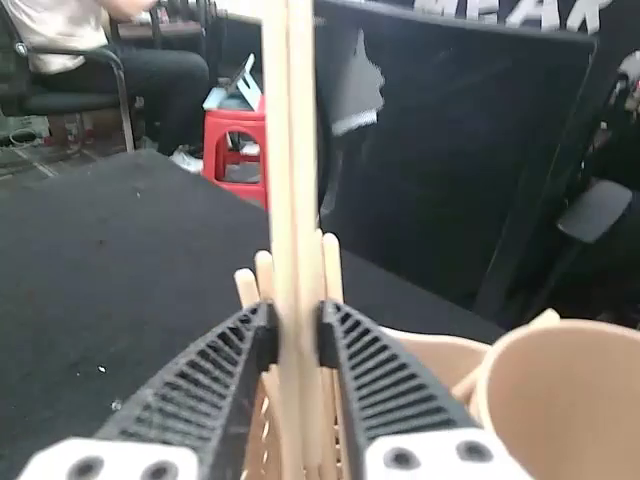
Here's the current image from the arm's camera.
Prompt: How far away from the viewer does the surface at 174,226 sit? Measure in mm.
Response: roughly 449 millimeters

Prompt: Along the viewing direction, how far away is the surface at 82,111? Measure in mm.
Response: roughly 1531 millimeters

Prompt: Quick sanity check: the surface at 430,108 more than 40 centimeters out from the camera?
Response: yes

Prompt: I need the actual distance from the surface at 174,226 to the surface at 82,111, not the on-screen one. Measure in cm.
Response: roughly 131.9 centimeters

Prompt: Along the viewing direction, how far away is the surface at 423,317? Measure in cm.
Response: roughly 37.0 centimeters

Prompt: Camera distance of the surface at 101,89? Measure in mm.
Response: roughly 1521 millimeters

